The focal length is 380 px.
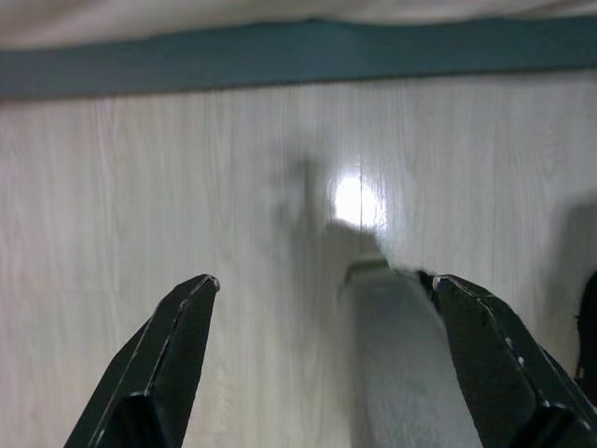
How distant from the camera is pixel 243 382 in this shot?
22.41 inches

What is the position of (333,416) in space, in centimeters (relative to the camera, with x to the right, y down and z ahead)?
(4.8, 29.4, 57.6)

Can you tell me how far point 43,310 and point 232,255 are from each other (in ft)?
1.02

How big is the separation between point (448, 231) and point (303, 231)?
0.20 meters

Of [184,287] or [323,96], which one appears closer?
[184,287]

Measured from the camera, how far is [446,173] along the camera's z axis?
0.53 meters

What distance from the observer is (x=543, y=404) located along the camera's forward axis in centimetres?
6.5

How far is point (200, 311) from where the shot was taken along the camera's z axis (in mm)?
96

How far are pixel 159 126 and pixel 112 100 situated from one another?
3.02 inches

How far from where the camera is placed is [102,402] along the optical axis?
65 mm

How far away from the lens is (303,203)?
0.55 meters

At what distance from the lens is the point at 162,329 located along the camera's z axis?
0.261 ft

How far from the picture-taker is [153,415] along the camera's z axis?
0.07 m

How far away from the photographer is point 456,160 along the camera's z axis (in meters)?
0.53

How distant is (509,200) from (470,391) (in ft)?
1.68

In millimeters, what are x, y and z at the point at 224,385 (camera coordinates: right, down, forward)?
(-116, 244, 569)

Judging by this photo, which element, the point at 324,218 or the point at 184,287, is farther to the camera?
the point at 324,218

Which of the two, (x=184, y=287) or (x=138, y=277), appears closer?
(x=184, y=287)

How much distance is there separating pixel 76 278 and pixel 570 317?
724mm

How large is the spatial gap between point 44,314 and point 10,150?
25.1cm

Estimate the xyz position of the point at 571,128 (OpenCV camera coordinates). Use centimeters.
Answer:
(36.8, -13.0, 51.5)
